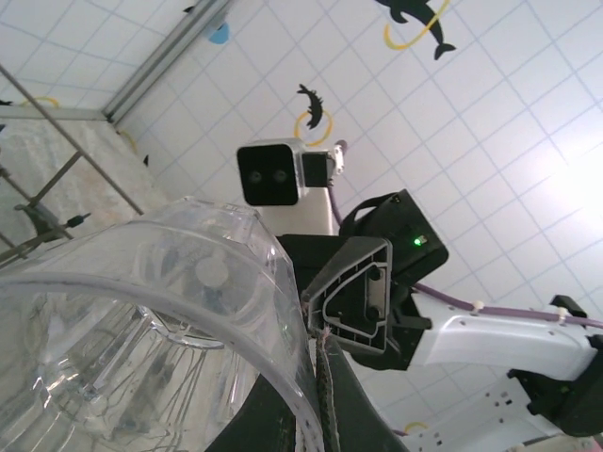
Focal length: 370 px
the depth at the surface at (x=453, y=74)? No need to be exact.
Approximately 66 cm.

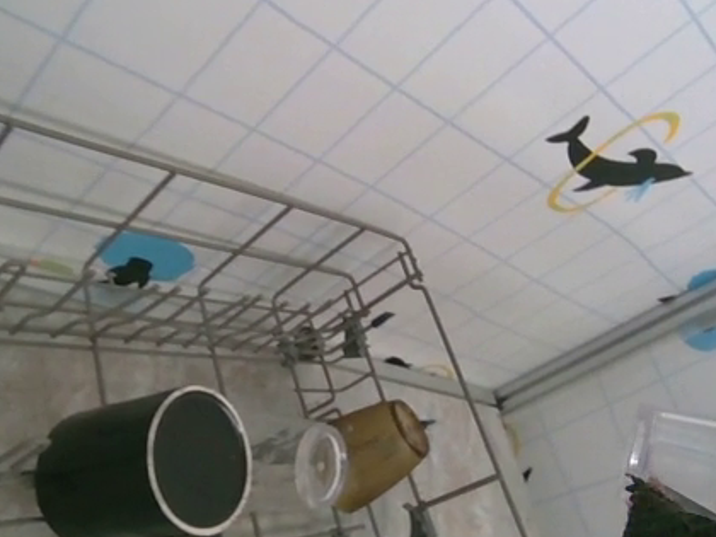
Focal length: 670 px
the depth at the surface at (x=409, y=363)? No need to be exact.
Approximately 87 cm.

